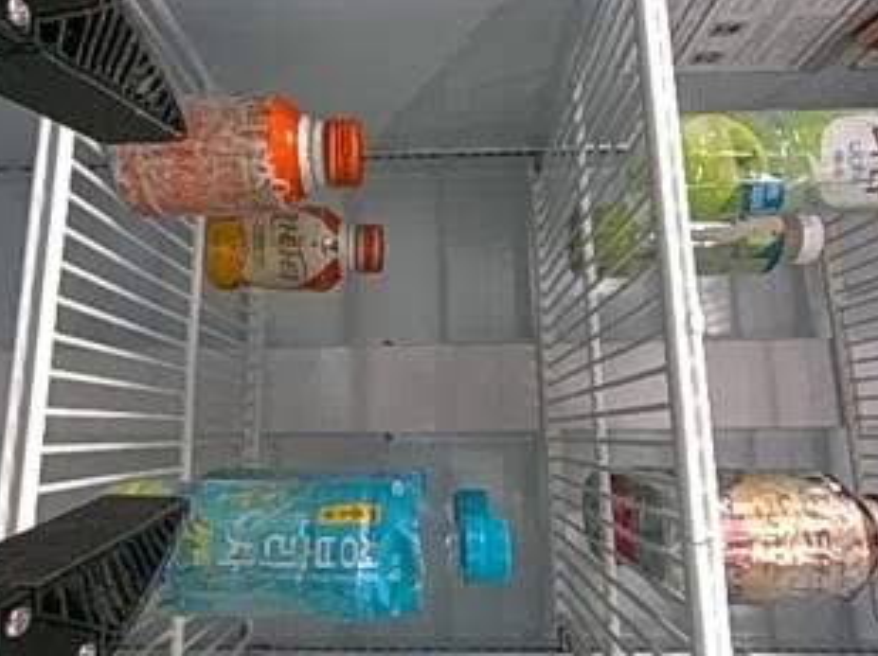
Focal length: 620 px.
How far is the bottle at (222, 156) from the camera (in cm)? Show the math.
Physical span ≈ 12.9 cm
Edge pixels: (115, 156), (362, 156)
Span in pixels = 362 - 115 = 247 px
Depth = focal length · physical span / span in pixels = 620 · 12.9 / 247 = 32.4 cm
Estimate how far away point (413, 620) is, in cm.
57.8
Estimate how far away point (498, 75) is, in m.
0.482
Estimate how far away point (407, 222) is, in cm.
63.9
